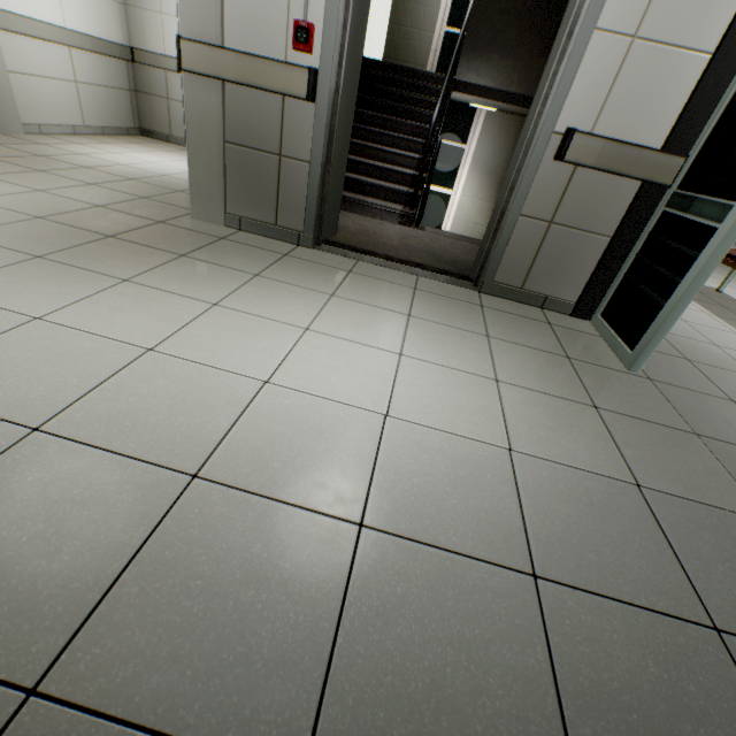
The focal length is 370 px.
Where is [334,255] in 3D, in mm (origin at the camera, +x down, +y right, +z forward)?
(-905, -274, 2971)

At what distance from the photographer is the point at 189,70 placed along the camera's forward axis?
2479mm

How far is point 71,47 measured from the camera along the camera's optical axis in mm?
4715

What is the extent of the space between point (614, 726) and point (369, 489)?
740 millimetres

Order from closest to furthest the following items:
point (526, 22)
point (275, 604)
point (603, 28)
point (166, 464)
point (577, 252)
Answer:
point (275, 604)
point (166, 464)
point (603, 28)
point (577, 252)
point (526, 22)

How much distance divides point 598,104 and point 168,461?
2958 mm

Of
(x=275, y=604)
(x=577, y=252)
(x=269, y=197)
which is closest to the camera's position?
(x=275, y=604)

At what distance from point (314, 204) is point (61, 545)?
2.59m

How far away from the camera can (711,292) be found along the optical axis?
477 cm

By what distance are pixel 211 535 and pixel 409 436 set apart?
2.42 feet

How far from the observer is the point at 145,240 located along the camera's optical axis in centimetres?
245

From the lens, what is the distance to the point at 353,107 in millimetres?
2934

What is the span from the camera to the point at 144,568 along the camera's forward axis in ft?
2.77

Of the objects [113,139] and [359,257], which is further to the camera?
[113,139]

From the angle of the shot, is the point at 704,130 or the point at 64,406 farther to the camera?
the point at 704,130

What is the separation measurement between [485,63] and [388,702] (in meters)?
6.93

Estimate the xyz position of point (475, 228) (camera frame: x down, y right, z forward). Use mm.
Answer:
(-3195, 2458, 8414)

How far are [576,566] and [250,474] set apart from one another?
39.3 inches

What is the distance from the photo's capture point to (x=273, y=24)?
7.59 ft

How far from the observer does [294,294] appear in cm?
222

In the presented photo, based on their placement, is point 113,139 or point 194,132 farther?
point 113,139

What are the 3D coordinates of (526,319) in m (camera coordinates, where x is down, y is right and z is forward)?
(-0.35, 1.14, 2.65)

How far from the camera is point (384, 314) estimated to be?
2.24 meters
